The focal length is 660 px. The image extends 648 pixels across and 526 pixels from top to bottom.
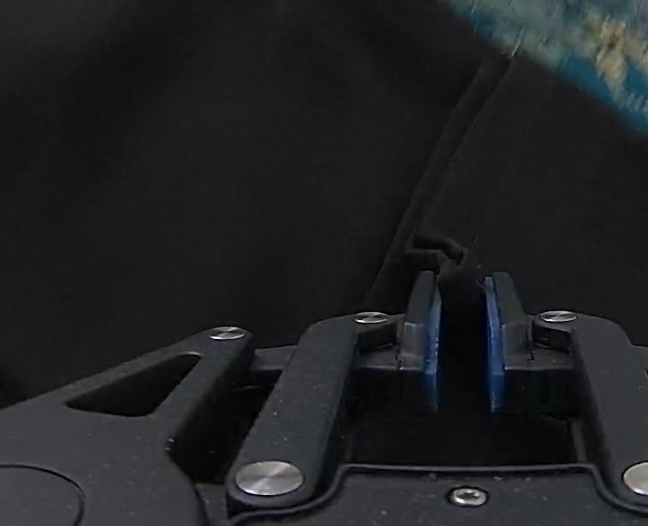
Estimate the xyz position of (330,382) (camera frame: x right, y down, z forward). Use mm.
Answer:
(0, 16, 89)

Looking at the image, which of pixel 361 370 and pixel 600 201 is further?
pixel 600 201

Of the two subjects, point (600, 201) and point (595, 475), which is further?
point (600, 201)

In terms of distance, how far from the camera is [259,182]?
0.220 metres

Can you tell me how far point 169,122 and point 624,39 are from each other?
317mm

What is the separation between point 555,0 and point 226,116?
26.6cm

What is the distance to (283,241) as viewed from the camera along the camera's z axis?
0.209 m

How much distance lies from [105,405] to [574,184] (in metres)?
0.214

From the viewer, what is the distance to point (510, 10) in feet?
1.179

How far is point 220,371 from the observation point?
9.3cm

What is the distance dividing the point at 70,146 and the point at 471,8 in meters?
0.245

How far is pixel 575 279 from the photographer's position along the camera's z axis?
219 mm

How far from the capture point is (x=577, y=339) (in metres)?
0.095

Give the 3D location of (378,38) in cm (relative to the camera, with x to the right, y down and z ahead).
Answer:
(2.2, -9.7, 27.5)

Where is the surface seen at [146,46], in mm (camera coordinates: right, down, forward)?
(-69, -77, 232)

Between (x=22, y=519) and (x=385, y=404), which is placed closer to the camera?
(x=22, y=519)

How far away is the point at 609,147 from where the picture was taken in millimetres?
270

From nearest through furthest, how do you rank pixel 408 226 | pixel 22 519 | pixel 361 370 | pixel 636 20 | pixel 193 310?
pixel 22 519, pixel 361 370, pixel 193 310, pixel 408 226, pixel 636 20

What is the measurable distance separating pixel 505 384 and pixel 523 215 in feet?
0.469

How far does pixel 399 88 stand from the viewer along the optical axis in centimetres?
26.7

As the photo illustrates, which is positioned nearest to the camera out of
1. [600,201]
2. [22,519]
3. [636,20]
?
[22,519]

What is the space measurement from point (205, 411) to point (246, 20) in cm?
20.9

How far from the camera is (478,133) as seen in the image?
0.839ft
